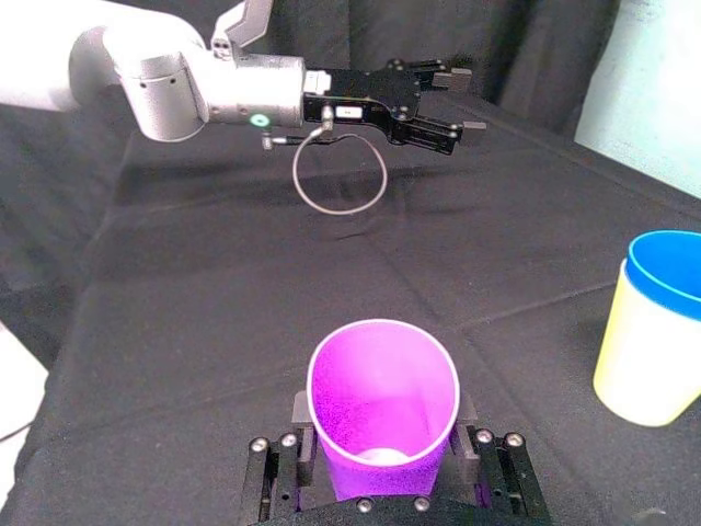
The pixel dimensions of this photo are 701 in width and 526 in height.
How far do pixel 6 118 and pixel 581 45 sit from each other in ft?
3.238

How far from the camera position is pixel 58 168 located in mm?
792

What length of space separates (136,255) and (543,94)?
0.756m

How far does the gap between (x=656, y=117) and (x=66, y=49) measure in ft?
2.875

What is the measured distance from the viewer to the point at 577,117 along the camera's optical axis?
0.771 m

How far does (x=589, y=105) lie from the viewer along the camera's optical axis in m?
0.892

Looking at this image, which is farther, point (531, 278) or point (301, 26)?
point (301, 26)

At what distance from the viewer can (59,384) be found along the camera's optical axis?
0.269 m

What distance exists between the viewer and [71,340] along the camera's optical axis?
0.301 m

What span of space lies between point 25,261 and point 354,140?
741 millimetres

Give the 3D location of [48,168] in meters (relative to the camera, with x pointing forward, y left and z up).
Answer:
(0.787, 0.564, 0.188)

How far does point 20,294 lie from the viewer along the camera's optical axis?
2.987ft

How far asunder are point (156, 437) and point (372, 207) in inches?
11.57

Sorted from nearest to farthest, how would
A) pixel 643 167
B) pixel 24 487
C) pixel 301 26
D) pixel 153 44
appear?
pixel 24 487, pixel 153 44, pixel 301 26, pixel 643 167

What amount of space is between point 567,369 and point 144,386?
0.266 metres

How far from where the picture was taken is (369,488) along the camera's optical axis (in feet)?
0.507

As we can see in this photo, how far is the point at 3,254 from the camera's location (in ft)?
2.799

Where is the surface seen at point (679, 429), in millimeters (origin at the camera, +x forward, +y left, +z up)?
(235, -179, -88)

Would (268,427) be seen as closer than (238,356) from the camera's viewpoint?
Yes

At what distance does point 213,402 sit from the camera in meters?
0.256

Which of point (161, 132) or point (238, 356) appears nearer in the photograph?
point (238, 356)

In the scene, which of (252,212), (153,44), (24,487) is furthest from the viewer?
(252,212)

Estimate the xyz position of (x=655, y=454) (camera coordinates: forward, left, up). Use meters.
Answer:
(0.224, -0.157, -0.096)
